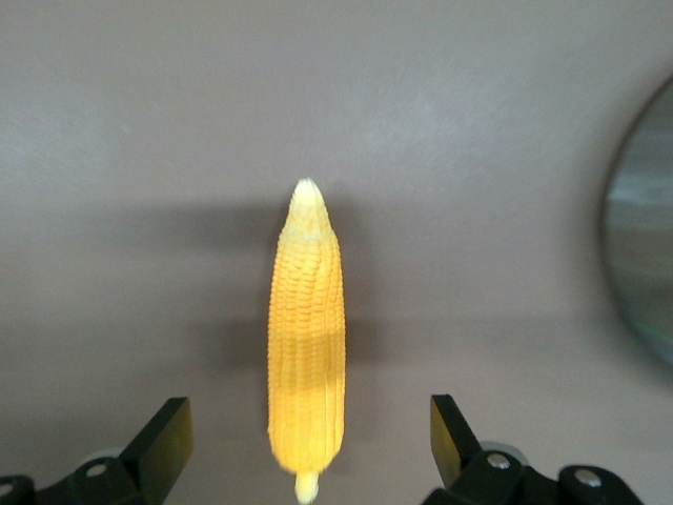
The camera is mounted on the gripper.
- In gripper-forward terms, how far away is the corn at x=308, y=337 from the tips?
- Counting only the direction the gripper points, the corn at x=308, y=337 is ahead of the jaw tips by 7.8 cm.
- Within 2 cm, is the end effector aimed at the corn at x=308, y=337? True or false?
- true
